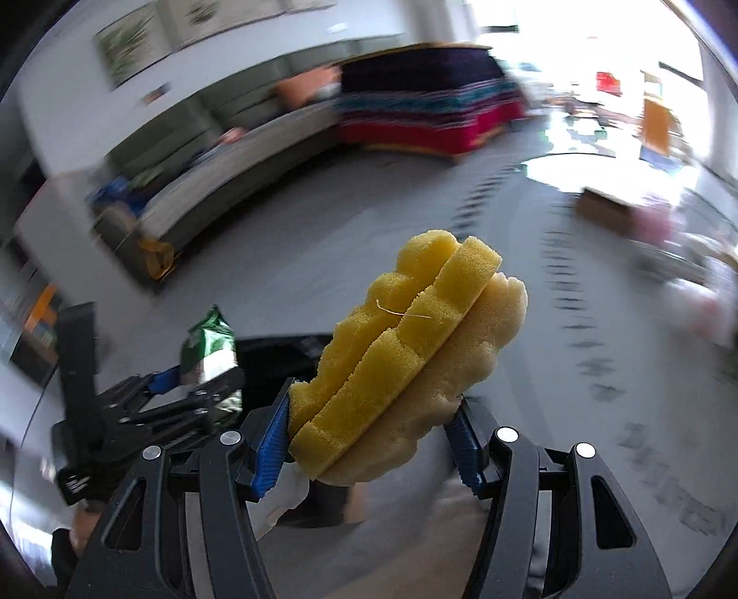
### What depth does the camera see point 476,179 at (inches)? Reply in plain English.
The distance from the camera to point 476,179 is 45.8 inches.

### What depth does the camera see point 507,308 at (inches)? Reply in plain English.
The distance from the camera to point 507,308 is 3.3 inches.

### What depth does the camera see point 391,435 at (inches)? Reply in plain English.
The distance from the camera to point 391,435 is 3.4 inches.

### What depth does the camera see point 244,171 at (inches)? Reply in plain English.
The distance from the camera to point 244,171 is 51.1 inches.

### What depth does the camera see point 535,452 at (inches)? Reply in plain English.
The distance from the camera to point 535,452 is 2.5 inches.

